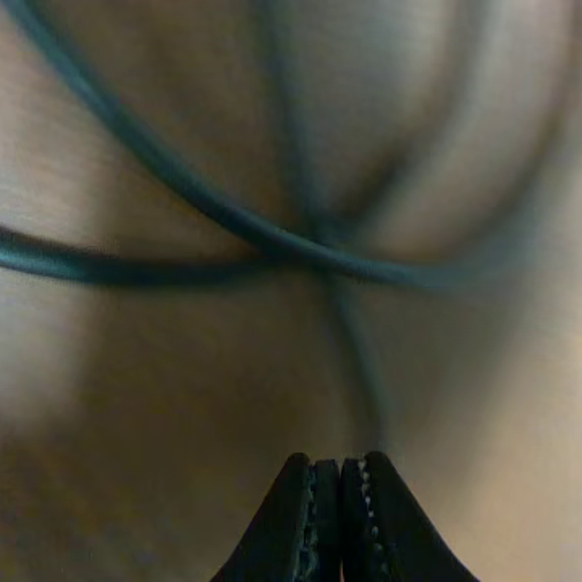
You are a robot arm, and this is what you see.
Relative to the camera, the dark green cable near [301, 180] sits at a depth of four inches.
